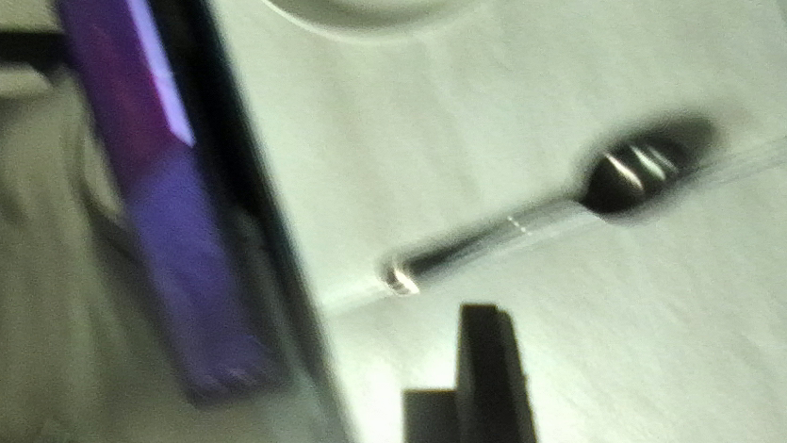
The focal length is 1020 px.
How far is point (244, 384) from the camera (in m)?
0.69
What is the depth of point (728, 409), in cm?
52.1
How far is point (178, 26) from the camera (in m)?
0.64
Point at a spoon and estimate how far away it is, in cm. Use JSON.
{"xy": [647, 165], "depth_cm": 49.2}
